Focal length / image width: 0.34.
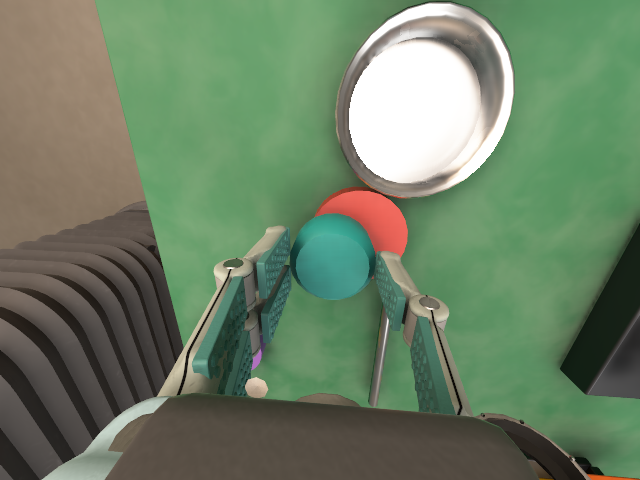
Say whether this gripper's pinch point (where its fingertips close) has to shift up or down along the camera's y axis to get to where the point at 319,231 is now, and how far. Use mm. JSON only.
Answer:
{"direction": "up", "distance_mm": 25}

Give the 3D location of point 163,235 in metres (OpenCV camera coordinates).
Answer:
(-0.133, -0.004, 0.198)

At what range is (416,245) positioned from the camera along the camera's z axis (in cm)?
18.7

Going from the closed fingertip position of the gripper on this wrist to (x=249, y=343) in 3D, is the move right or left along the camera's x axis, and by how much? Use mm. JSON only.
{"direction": "left", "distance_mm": 36}

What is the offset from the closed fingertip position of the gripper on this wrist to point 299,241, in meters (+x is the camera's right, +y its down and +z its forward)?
(-0.019, -0.019, 0.008)

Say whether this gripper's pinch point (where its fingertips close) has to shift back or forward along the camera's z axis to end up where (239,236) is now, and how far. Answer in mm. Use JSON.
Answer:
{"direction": "forward", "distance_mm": 63}

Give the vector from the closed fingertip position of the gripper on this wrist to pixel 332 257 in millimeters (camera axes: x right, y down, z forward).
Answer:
(1, -10, 6)

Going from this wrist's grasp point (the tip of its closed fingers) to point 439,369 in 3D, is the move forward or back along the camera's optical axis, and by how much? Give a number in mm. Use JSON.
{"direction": "back", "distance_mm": 64}

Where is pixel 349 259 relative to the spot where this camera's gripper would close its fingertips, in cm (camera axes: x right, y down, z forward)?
(1.1, -0.9, 0.6)

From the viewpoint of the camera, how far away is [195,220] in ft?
0.626

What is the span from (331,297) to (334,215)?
52 mm

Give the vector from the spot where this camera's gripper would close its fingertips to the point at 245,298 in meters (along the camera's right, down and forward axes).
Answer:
(-0.035, 0.002, -0.041)

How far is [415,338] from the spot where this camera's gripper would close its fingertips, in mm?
55

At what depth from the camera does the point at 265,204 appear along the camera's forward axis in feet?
0.598

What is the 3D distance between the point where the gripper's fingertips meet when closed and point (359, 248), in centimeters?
2.2

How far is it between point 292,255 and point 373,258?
0.049 metres

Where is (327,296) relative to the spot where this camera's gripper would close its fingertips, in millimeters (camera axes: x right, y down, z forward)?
(-2, 15, 16)

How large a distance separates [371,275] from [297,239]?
50 millimetres

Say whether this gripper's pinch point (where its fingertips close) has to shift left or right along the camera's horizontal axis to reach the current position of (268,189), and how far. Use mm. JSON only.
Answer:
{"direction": "left", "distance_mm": 46}

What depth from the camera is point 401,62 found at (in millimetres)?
141
